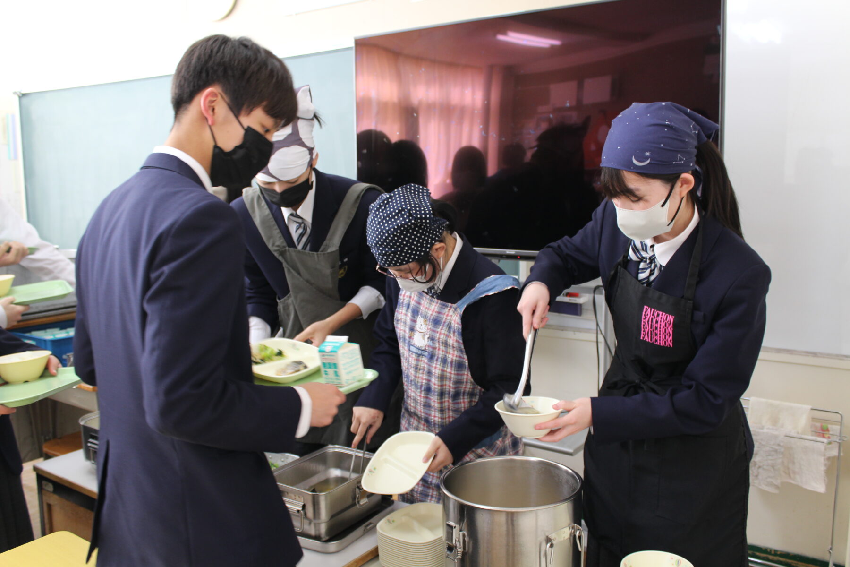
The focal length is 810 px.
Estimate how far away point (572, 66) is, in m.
2.521
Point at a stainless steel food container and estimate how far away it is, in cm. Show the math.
Location: (329, 502)
Edges: (285, 502), (360, 482)
Size in pixels = √((360 − 285)² + (502 − 482)²) = 78 px
True size ≈ 16.5 cm
Depth = focal length × true size / size in pixels = 810 × 16.5 / 78 = 171.3 cm
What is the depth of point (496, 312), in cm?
191.6
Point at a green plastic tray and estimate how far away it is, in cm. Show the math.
Location: (321, 378)
Edges: (254, 382), (377, 376)
Size in pixels = √((377 − 254)² + (382 − 376)²) = 123 px
True size ≈ 25.5 cm
Depth = focal length × true size / size in pixels = 810 × 25.5 / 123 = 167.9 cm
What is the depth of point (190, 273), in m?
1.244
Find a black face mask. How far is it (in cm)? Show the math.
Location: (240, 159)
Edges: (216, 186), (260, 133)
Size in pixels = √((260 − 216)² + (186 − 133)²) = 69 px
True size ≈ 12.4 cm
Depth = focal length × true size / size in pixels = 810 × 12.4 / 69 = 145.6 cm
